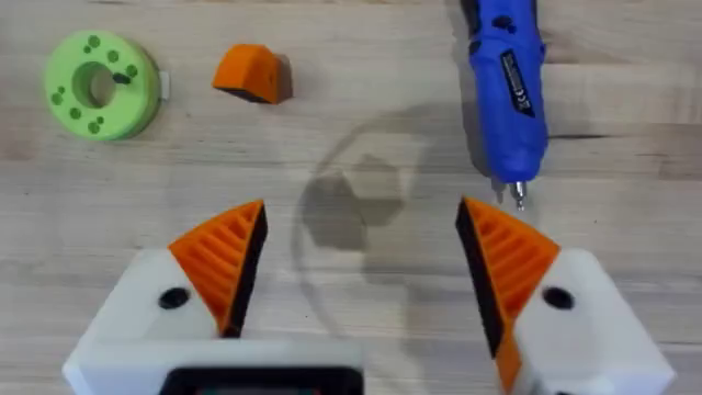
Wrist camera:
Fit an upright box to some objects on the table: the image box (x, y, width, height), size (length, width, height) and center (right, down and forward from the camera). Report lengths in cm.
- orange plastic block: [212, 44, 68, 60], [3.8, 2.6, 8.8], [-7.1, -8.9, 29.4] cm
- green tape roll: [44, 31, 116, 109], [9.1, 8.5, 2.1], [-20.5, -9.2, 33.7] cm

